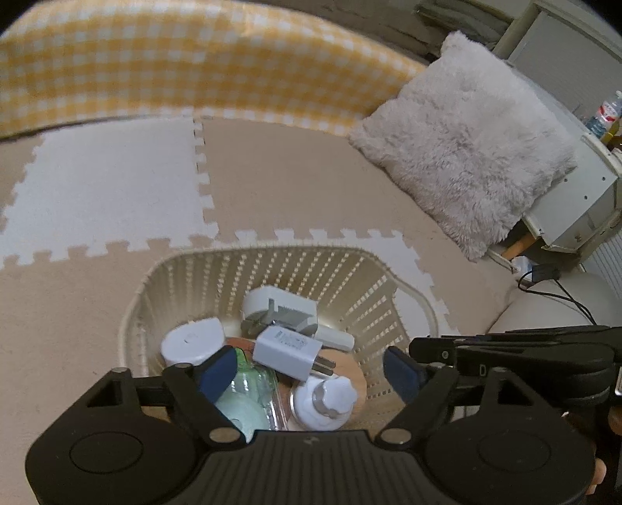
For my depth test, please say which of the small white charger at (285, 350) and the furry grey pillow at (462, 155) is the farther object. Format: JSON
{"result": "furry grey pillow"}
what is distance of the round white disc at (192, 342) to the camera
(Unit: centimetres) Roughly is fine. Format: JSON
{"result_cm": 20}
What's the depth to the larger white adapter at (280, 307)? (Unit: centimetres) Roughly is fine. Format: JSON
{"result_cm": 22}
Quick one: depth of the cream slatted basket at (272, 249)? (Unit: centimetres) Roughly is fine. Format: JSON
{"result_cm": 20}
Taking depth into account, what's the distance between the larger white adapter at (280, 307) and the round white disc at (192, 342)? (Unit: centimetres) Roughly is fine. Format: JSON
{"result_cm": 7}
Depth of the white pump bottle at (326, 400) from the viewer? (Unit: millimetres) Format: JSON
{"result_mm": 193}
